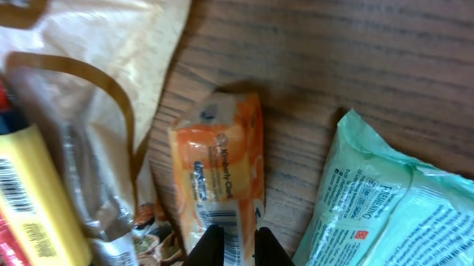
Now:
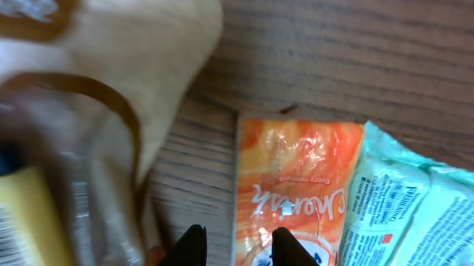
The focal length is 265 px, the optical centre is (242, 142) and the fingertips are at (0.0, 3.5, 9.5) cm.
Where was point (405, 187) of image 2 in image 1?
[379, 185]
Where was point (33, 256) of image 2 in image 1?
[34, 197]
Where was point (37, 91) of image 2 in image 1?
[27, 69]
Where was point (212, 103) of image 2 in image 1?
[198, 79]
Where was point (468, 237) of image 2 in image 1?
[454, 251]
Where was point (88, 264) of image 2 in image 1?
[83, 209]
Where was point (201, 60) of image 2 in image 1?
[175, 39]
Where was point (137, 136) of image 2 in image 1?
[127, 107]
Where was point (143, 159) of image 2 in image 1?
[138, 127]
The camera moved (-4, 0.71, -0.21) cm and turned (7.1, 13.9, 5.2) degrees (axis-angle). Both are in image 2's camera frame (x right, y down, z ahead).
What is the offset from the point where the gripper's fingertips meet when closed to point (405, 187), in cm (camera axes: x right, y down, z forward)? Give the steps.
In image 1: (379, 185)
Lens distortion: small
Without the rotation = (379, 185) rotated by (-7.1, -13.9, -5.2) degrees = (312, 205)
Parallax in x = 312 - 405 = -93 px
Pixels from centre = 312 - 242 = 70 px
Depth = (focal length * move right - pixels from centre * move ahead) / parallax = (265 * (-4) - 70 * (-0.21)) / (-93) = (-1060 - (-14.7)) / (-93) = -1045.3 / (-93) = 11.2 cm
Right of the camera = (x - centre x) * depth / focal length = (405 - 242) * 11.2 / 265 = 6.9 cm
Down from the camera = (y - centre y) * depth / focal length = (187 - 142) * 11.2 / 265 = 1.9 cm
From the fingertips = (right, down, depth) - fingertips = (6.9, 1.9, 11.2) - (0.0, 3.5, 9.5) = (6.9, -1.6, 1.7) cm
Between the fingers? no
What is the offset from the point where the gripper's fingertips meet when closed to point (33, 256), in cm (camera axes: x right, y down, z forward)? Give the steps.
In image 1: (34, 197)
Lens distortion: small
Without the rotation = (34, 197) rotated by (-7.1, -13.9, -5.2) degrees = (-102, 283)
Parallax in x = -102 - 33 = -135 px
Pixels from centre = -102 - 242 = -344 px
Depth = (focal length * move right - pixels from centre * move ahead) / parallax = (265 * (-4) - (-344) * (-0.21)) / (-135) = (-1060 - 72.24) / (-135) = -1132.24 / (-135) = 8.4 cm
Right of the camera = (x - centre x) * depth / focal length = (33 - 242) * 8.4 / 265 = -6.6 cm
Down from the camera = (y - centre y) * depth / focal length = (256 - 142) * 8.4 / 265 = 3.6 cm
From the fingertips = (right, down, depth) - fingertips = (-6.6, 3.6, 8.4) - (0.0, 3.5, 9.5) = (-6.6, 0.1, -1.1) cm
Between the fingers? no
